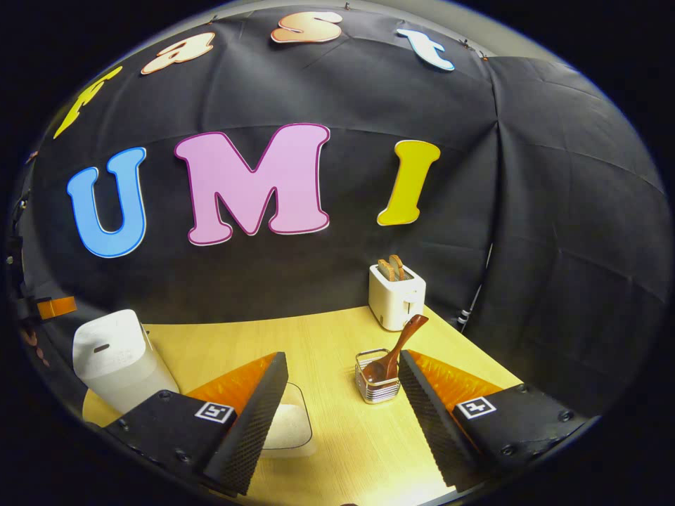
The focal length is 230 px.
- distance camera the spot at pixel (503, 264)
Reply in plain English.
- It's roughly 617 mm from the lens.
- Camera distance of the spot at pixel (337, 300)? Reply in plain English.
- Its depth is about 714 mm.
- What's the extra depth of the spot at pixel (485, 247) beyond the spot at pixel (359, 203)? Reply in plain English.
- Roughly 116 mm farther from the camera.
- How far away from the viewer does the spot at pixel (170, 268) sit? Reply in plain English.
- 484 mm.
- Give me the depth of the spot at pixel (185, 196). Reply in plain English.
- Roughly 413 mm from the viewpoint.
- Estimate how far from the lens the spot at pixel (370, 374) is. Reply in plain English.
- Close to 363 mm.
